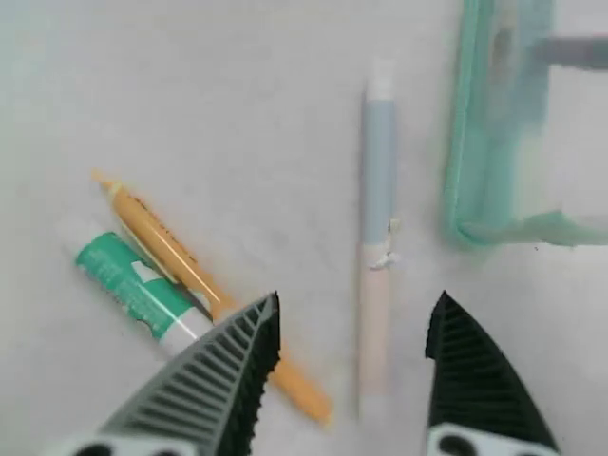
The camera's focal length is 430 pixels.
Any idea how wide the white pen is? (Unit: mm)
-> 12 mm
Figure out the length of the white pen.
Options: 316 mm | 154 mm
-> 154 mm
